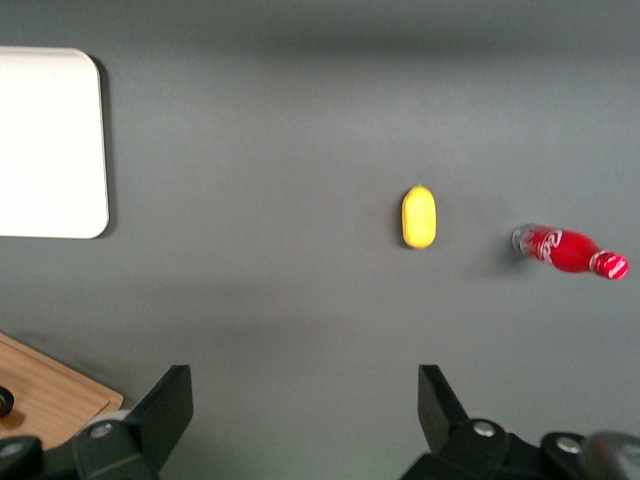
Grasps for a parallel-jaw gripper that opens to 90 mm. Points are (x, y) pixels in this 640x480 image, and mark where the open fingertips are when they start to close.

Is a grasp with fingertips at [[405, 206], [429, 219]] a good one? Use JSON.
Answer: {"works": false, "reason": "too_narrow"}

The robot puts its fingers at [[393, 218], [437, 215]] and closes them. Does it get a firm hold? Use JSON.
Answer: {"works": true}

